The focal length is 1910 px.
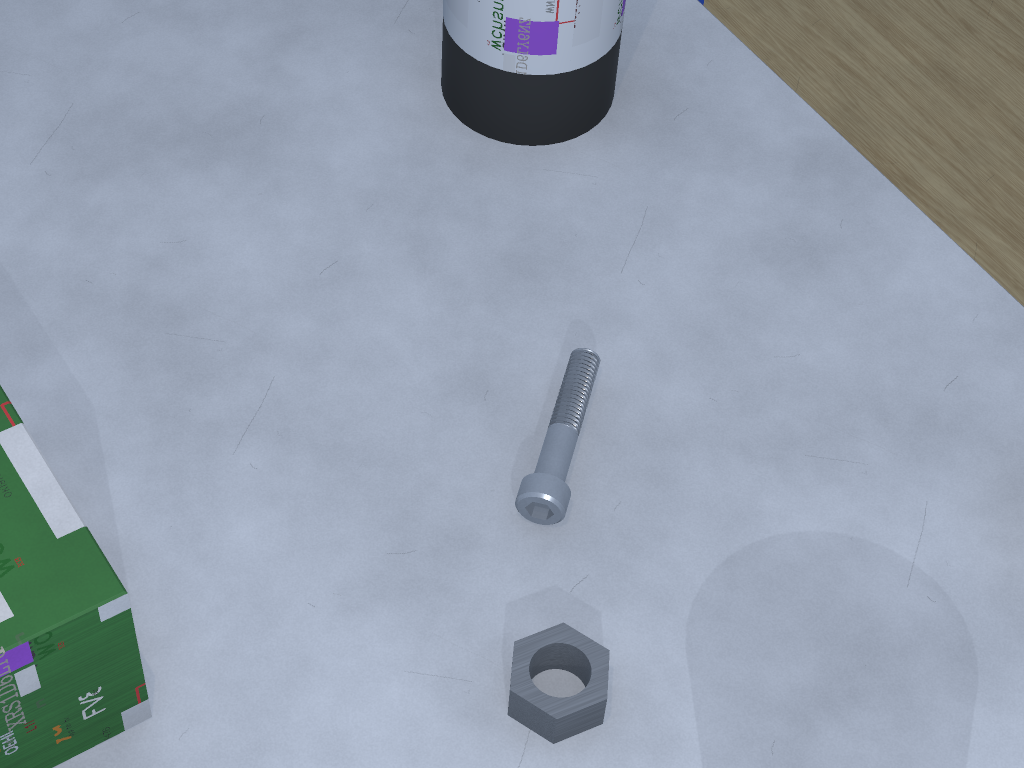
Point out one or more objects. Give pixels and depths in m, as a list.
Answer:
- nut (566, 657): 0.645 m

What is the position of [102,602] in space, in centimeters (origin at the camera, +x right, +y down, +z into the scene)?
(-12.2, 6.5, 57.0)

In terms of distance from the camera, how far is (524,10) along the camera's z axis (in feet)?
2.48

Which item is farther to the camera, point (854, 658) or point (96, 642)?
point (854, 658)

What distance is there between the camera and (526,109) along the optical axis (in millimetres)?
796

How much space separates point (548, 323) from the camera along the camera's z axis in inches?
29.52

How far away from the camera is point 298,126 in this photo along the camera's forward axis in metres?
0.81

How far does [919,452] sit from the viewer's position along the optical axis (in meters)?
0.72

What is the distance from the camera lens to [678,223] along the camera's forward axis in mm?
788

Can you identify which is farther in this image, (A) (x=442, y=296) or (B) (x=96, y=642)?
(A) (x=442, y=296)

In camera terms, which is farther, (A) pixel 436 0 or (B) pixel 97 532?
(A) pixel 436 0

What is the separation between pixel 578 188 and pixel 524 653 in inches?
9.34

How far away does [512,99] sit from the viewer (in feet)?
2.60

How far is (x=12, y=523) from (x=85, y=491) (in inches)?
4.03

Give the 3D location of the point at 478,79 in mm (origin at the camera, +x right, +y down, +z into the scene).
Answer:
(-14, -126, 793)

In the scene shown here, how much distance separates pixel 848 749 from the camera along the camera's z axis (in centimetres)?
63.8

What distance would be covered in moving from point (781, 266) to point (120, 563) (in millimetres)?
290

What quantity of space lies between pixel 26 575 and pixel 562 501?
0.638 feet
